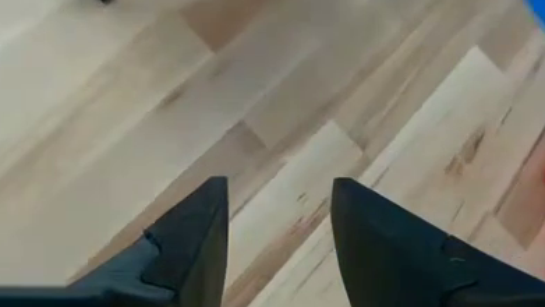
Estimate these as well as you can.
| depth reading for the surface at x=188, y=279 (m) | 0.062 |
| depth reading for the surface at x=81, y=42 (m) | 0.284 |
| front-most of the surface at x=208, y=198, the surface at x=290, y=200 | surface at x=208, y=198 |
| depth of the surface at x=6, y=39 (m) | 0.270 |
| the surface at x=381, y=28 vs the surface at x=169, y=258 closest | surface at x=169, y=258 |
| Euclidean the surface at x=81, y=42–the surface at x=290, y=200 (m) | 0.173 |
